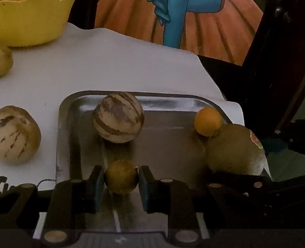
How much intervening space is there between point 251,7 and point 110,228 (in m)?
0.846

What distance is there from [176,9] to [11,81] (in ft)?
1.982

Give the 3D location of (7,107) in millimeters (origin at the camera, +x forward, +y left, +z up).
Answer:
(156, 118, 13)

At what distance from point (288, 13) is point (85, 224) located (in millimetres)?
936

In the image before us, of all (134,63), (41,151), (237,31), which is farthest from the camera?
(237,31)

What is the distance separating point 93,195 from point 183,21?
0.729 m

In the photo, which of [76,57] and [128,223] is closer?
[128,223]

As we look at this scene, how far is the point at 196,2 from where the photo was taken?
66.9 cm

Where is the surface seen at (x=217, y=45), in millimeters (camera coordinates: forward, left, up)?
(785, -251, 291)

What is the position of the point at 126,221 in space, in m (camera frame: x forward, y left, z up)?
(0.159, 0.018, -0.075)

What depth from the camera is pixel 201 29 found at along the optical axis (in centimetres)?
73.8

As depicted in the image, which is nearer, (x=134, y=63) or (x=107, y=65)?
(x=107, y=65)

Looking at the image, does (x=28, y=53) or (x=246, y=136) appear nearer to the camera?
(x=246, y=136)

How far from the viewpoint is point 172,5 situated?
2.187ft

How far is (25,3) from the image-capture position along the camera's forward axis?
0.822 ft

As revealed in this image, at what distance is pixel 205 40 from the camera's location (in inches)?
30.15

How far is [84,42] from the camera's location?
40.5 centimetres

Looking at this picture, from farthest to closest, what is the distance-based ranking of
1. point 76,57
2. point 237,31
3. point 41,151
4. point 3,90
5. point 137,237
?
1. point 237,31
2. point 76,57
3. point 3,90
4. point 41,151
5. point 137,237

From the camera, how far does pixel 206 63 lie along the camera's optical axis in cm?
83.0

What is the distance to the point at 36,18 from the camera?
0.287m

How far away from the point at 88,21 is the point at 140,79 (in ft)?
1.528

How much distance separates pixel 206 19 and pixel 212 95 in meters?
0.477

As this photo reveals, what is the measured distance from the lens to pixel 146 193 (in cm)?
11.5
